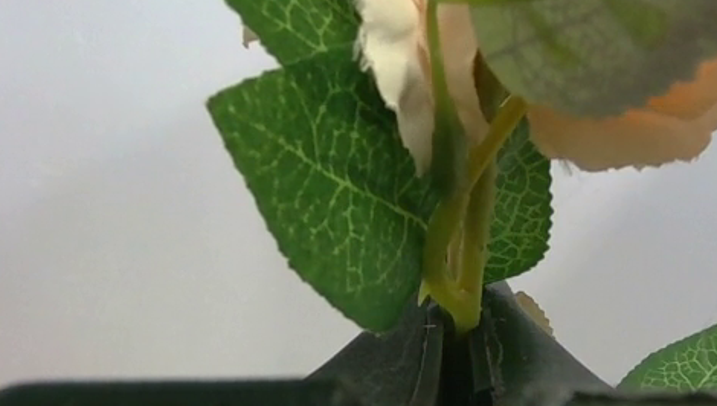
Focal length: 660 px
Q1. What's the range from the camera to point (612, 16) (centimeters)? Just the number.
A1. 6.7

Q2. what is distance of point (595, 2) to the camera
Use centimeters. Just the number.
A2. 6.8

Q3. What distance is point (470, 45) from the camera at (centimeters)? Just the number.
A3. 8.5

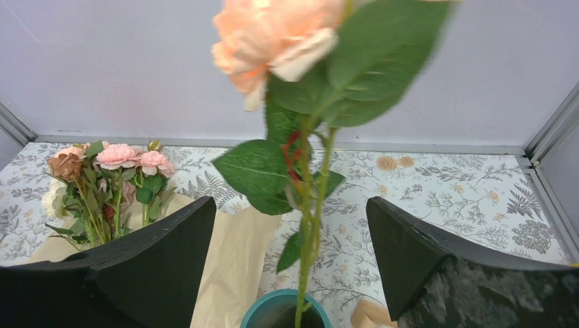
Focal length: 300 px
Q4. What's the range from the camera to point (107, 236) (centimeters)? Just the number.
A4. 50.5

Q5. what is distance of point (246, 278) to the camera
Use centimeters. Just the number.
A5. 31.4

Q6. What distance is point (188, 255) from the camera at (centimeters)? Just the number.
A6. 11.2

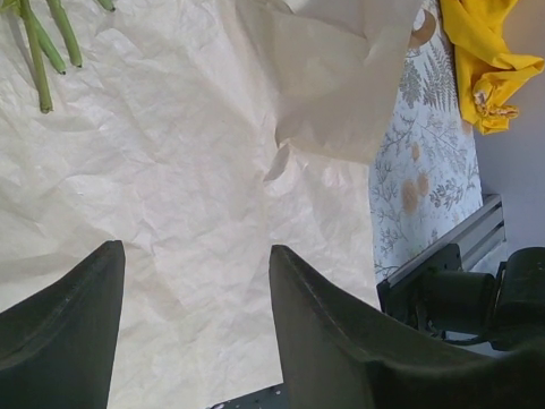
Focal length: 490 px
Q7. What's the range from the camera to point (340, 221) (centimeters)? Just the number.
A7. 38.8

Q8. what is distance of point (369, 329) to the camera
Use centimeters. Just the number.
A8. 8.7

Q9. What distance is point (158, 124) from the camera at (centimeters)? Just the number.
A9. 28.3

